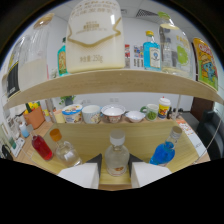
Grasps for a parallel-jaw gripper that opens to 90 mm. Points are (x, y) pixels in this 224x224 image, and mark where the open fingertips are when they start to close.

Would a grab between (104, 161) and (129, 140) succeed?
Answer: Yes

